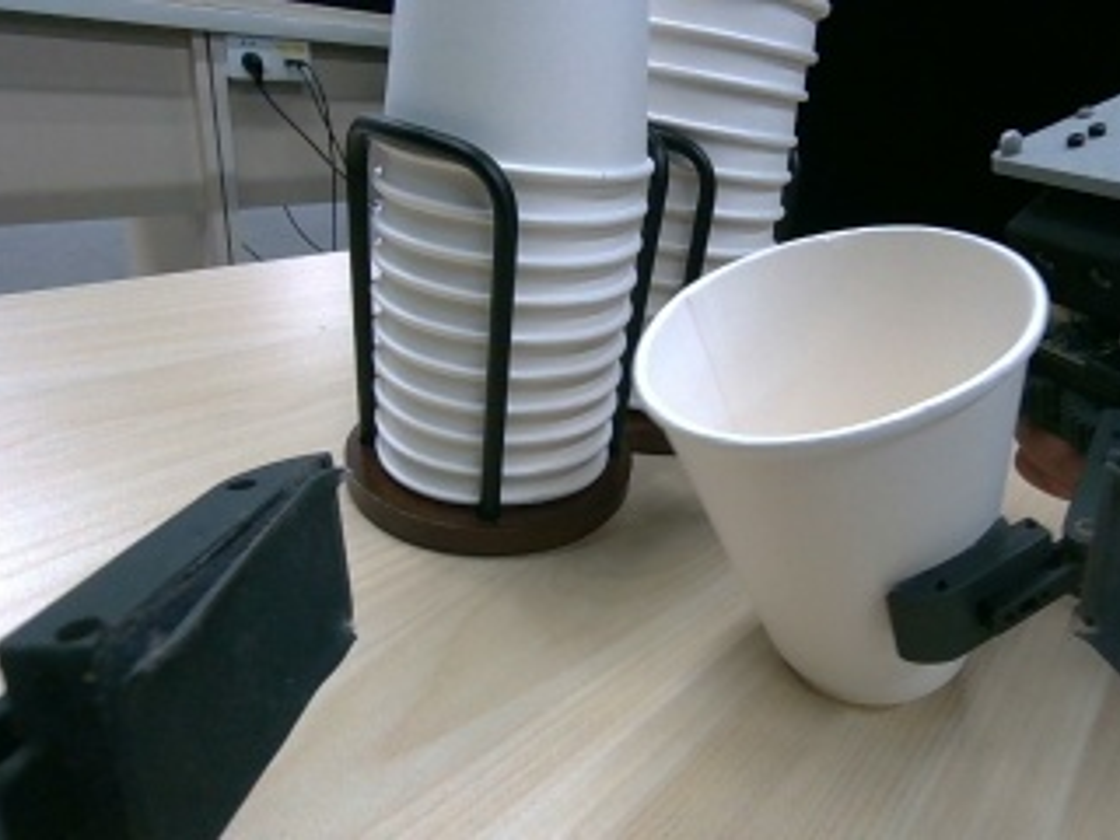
Operator: teleop here, will the single white paper cup fit between the pads at 4 centimeters open? Answer in JSON.
Robot: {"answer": false}
